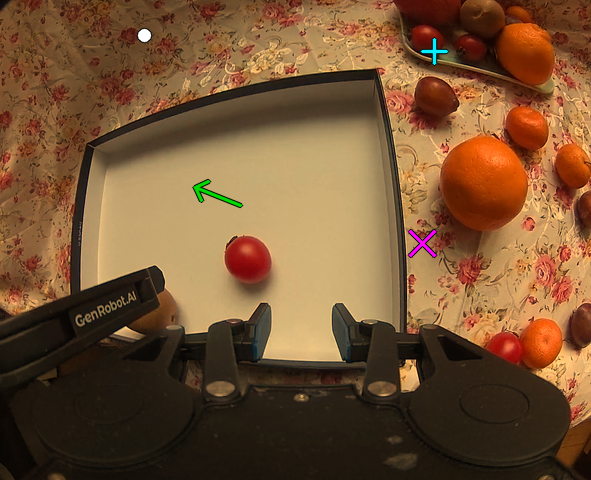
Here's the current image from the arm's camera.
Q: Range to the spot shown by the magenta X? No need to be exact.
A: The estimated depth of the spot shown by the magenta X from the camera is 19 cm.
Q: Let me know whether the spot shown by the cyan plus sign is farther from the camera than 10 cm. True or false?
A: True
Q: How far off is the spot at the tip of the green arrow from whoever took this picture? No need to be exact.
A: From the viewpoint of this photo, the spot at the tip of the green arrow is 23 cm away.
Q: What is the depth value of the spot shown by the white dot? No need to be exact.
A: The distance between the camera and the spot shown by the white dot comes out to 23 cm.
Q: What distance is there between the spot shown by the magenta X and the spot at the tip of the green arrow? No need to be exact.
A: Straight-line distance, the spot shown by the magenta X to the spot at the tip of the green arrow: 20 cm.
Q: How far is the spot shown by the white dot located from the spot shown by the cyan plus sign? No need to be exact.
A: The actual distance between the spot shown by the white dot and the spot shown by the cyan plus sign is close to 33 cm.
